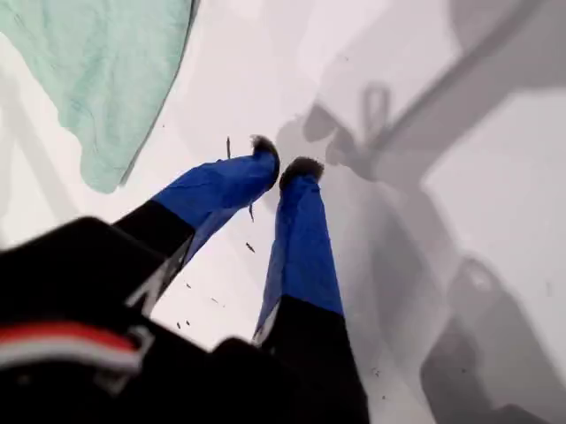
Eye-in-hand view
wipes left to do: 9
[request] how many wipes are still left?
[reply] there are 9 wipes left.
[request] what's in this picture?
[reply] a gripper with blue-wrapped, dark-tipped fingers is over a white surface with a light green cloth at the upper left, some small dark specks and several shadows.
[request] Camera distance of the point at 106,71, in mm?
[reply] Around 240 millimeters.
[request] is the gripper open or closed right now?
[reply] it's nearly closed, with just a small gap between the fingertips.
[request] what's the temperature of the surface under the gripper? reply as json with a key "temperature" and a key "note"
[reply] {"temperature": null, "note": "can't tell the temperature from a photo"}
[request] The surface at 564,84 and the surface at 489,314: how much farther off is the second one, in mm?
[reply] By about 36 millimeters.
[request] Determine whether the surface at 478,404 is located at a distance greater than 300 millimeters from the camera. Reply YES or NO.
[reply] NO
